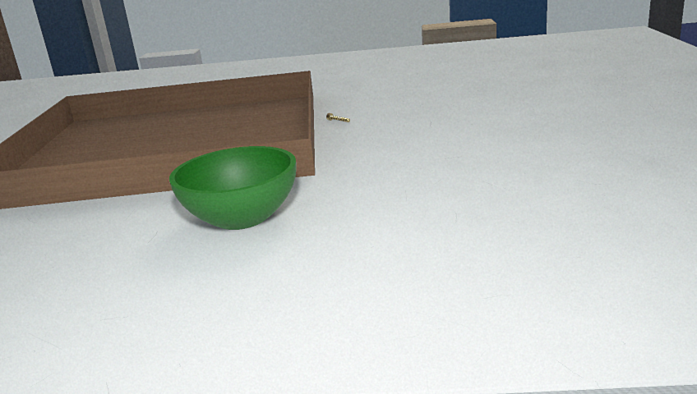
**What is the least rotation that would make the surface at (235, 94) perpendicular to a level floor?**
0°.

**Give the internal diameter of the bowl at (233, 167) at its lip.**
8 centimetres.

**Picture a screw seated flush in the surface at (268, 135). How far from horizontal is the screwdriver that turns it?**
90°.

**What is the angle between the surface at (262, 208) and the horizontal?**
58°.

